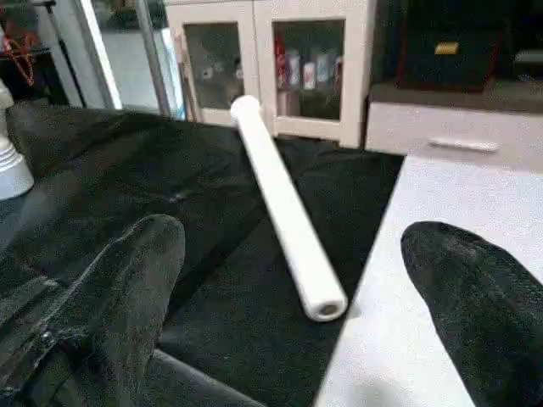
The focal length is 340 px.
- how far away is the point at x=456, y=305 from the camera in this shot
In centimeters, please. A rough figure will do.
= 8
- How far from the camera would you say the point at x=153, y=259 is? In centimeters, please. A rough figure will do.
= 8
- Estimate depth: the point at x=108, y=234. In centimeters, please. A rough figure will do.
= 34
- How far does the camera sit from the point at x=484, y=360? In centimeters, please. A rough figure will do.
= 7
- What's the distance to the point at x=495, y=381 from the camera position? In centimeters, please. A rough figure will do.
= 7
